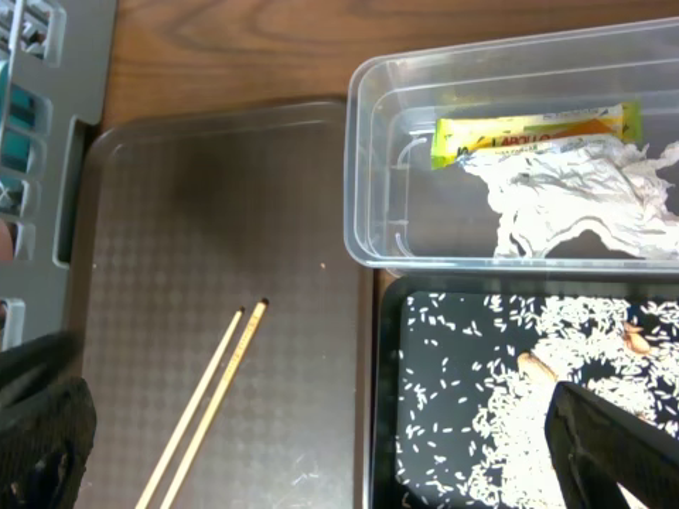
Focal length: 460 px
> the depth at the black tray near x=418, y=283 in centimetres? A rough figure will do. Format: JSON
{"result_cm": 35}
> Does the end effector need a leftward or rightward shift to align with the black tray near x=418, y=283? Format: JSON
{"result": "right"}
